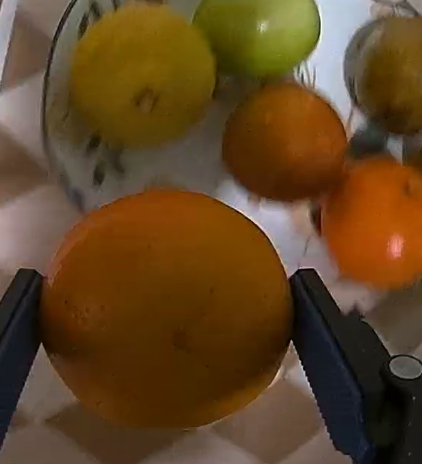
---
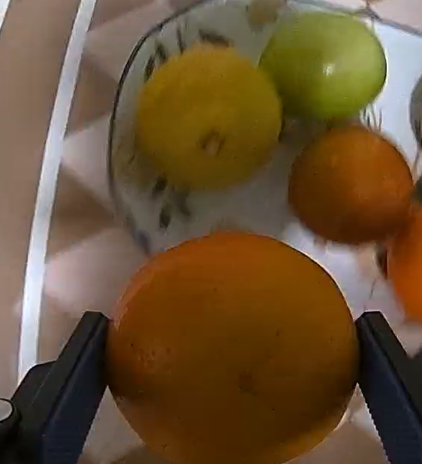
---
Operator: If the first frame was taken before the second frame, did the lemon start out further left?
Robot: Yes
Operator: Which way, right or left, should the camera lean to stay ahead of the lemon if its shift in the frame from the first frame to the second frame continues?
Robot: Right
